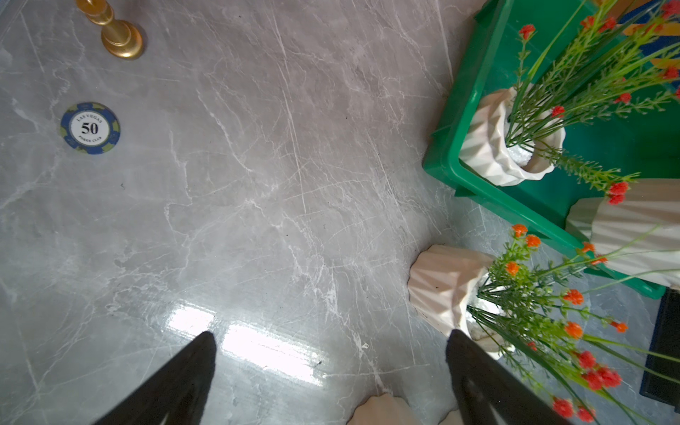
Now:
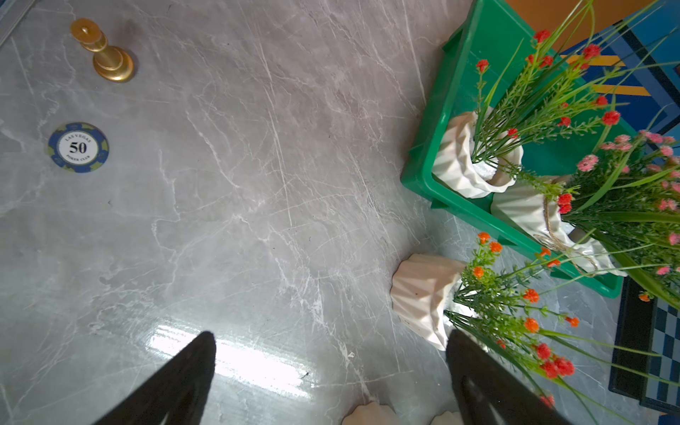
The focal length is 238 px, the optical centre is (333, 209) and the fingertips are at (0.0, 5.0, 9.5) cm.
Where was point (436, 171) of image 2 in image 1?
[463, 155]
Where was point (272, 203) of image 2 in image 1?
[285, 188]
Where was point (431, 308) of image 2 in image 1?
[452, 303]
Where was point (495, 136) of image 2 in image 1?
[535, 116]
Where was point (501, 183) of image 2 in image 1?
[537, 169]
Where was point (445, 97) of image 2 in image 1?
[477, 73]
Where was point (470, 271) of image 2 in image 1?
[500, 266]
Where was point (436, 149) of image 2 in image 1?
[464, 131]
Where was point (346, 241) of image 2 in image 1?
[362, 229]
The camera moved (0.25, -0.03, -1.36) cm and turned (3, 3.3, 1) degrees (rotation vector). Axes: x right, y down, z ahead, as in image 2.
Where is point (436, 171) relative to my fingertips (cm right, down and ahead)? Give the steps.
Same point in image 1: (463, 155)
Lens distortion: small
Corrected for the turn = (463, 155) rotated by (-3, -3.3, -1) degrees = (444, 167)
Disparity in x = 444 − 436 = 8 px, too small to triangulate
Estimated depth ≈ 26.6 cm
Right of the camera ≈ 11.5 cm
Down from the camera ≈ -4.0 cm
Offset = (right, down, depth) − fingertips = (11.5, -4.0, 26.6) − (0.0, 5.0, 9.5) = (11.5, -9.0, 17.1) cm
Is that point where the fingertips would close? no
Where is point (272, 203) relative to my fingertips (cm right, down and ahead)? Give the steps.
Same point in image 1: (285, 188)
Lens distortion: small
Corrected for the turn = (285, 188) rotated by (-3, -3.3, -1) degrees = (270, 201)
Disparity in x = 270 − 272 = -2 px, too small to triangulate
Estimated depth ≈ 25.5 cm
Right of the camera = (x − centre x) × depth ÷ focal length = (272 − 333) × 25.5 ÷ 238 = -6.5 cm
Down from the camera = (y − centre y) × depth ÷ focal length = (203 − 209) × 25.5 ÷ 238 = -0.6 cm
Offset = (right, down, depth) − fingertips = (-6.5, -0.6, 25.5) − (0.0, 5.0, 9.5) = (-6.5, -5.6, 16.0) cm
Is that point where the fingertips would close? no
